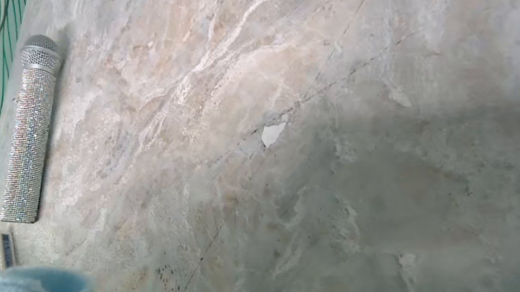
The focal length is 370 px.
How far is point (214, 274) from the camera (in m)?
0.271
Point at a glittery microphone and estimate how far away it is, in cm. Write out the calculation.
Location: (39, 53)
Endpoints: (20, 222), (43, 36)
Apparent span = √((43 - 20)² + (222 - 36)²) = 187 px
Actual span ≈ 22.5 cm
Distance from the camera = focal length × actual span / apparent span = 370 × 22.5 / 187 = 44.5 cm
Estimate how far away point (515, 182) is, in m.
0.171
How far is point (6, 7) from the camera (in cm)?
67.2
